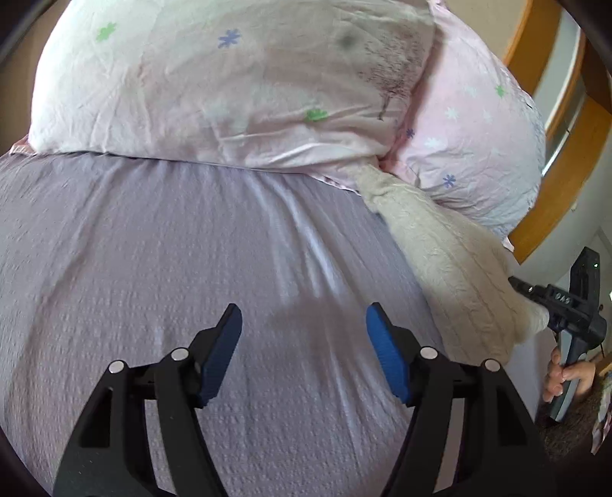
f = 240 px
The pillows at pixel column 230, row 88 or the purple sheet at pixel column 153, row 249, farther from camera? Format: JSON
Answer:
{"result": "pillows"}
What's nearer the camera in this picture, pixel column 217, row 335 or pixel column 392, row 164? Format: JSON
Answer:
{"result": "pixel column 217, row 335"}
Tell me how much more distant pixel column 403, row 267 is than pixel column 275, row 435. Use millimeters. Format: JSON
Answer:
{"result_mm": 129}
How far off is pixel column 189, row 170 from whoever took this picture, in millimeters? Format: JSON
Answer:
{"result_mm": 202}
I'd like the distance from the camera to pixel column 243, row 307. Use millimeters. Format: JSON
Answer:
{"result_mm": 135}
